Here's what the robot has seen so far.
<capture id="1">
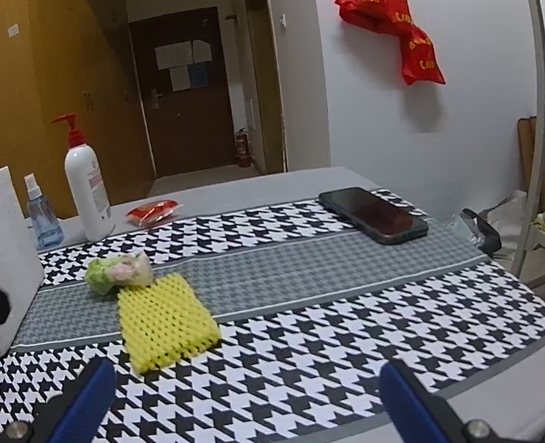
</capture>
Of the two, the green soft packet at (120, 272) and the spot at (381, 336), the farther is the green soft packet at (120, 272).
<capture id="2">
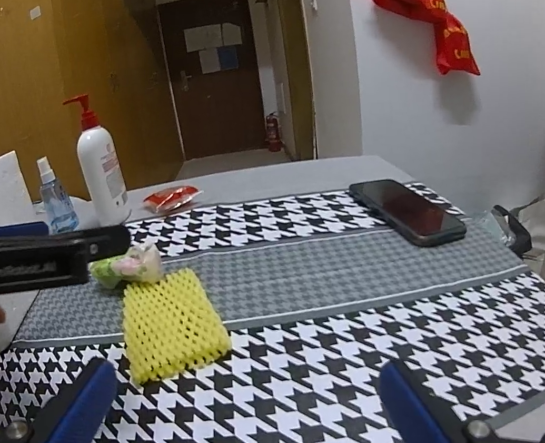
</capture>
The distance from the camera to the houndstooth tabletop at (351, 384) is 17 cm.
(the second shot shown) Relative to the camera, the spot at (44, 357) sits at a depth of 20 cm.
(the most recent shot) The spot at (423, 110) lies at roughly 130 cm from the camera.
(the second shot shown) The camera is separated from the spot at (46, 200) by 42 cm.
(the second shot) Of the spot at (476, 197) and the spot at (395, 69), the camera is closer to the spot at (395, 69).
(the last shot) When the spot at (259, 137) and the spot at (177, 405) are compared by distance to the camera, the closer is the spot at (177, 405).
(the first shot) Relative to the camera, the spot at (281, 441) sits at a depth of 15 cm.
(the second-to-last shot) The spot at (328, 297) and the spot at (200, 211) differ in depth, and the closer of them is the spot at (328, 297).
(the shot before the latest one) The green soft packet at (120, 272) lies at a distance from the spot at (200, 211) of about 23 cm.
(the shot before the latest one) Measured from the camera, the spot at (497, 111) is 150 cm away.
